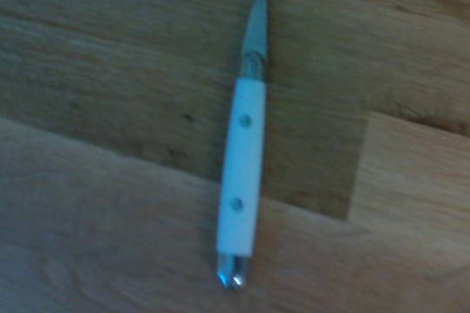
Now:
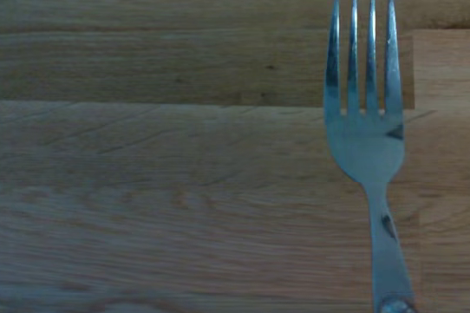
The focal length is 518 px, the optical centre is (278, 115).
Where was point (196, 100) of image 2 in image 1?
[89, 138]
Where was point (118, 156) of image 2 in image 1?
out of view
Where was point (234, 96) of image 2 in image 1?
[135, 145]
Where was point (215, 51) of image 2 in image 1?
[127, 80]
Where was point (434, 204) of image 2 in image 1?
out of view
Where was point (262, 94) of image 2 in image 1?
[168, 150]
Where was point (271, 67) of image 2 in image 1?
[189, 118]
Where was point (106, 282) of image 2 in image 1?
out of view
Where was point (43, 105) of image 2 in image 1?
out of view
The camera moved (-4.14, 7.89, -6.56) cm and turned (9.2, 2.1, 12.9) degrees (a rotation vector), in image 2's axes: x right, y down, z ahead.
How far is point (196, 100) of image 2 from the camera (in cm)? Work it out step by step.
Match in image 1: (89, 138)
Lens distortion: small
With the camera's turn undone = (89, 138) rotated by (-9.2, -2.1, -12.9) degrees = (82, 269)
Disparity in y = 269 - 100 = 169 px
Pixels from centre = 269 - 115 = 154 px
Depth = (focal length × move down - pixels from centre × move ahead) / disparity = (518 × 7.89 - 154 × (-6.56)) / 169 = (4087.02 - (-1010.24)) / 169 = 5097.26 / 169 = 30.2 cm
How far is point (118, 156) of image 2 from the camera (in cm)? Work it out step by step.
Match in image 1: out of view, so can't triangulate
Depth ≈ 29.4 cm
